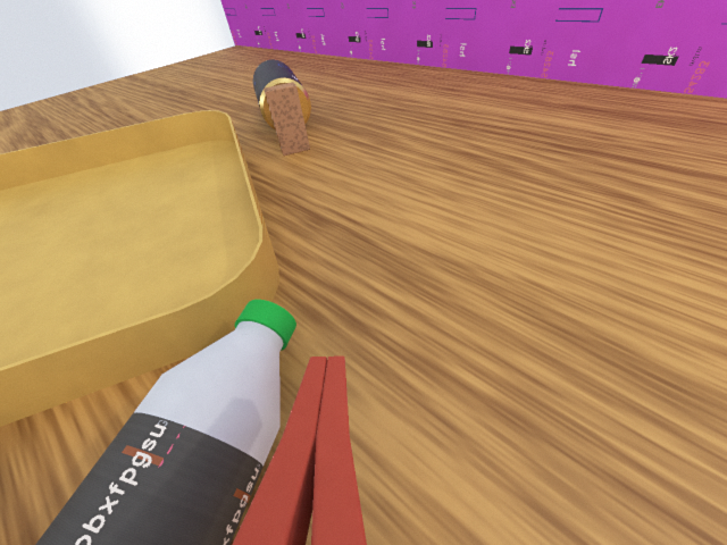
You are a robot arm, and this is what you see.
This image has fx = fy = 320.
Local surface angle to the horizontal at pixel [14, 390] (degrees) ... 90°
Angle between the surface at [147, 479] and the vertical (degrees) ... 75°
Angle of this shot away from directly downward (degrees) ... 44°
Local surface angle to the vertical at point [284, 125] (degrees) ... 0°
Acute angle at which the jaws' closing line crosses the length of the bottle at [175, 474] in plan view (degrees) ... 73°
